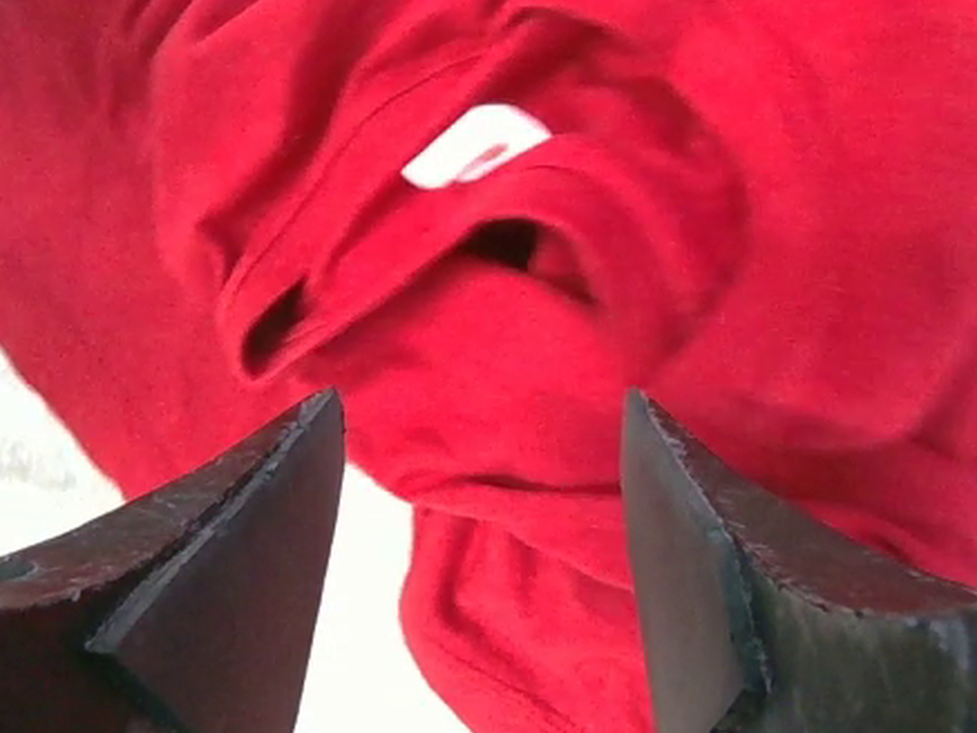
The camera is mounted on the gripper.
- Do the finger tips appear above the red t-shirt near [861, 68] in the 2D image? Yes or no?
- No.
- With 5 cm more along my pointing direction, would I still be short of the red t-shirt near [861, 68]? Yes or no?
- Yes.
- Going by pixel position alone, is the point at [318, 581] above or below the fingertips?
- Below.
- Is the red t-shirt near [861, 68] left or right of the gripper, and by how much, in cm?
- 8.5 cm to the right.
